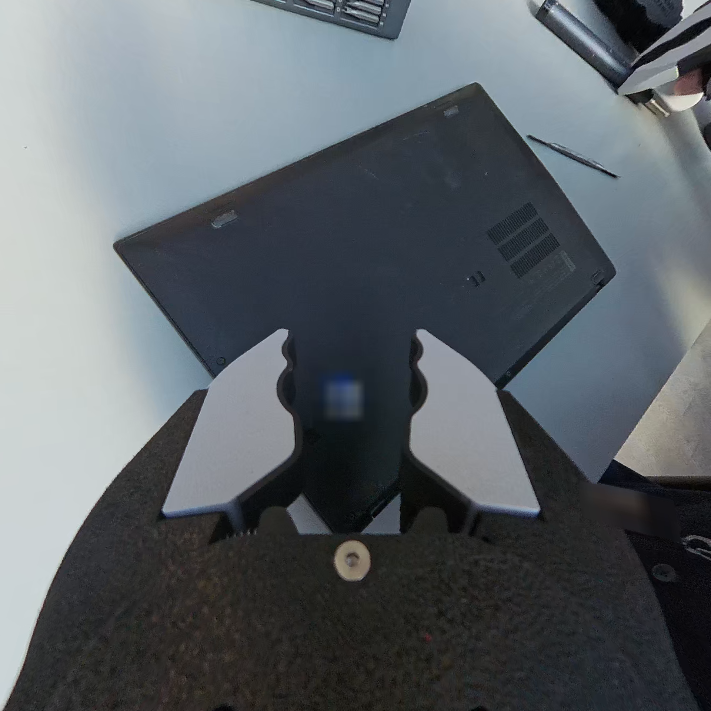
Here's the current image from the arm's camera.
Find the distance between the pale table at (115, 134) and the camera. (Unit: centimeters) around 18.1 cm
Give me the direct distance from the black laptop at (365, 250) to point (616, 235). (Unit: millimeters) around 278 mm
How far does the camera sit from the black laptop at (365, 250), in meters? around 0.201 m
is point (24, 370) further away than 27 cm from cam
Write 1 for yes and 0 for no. 0
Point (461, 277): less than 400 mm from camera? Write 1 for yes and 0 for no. 1
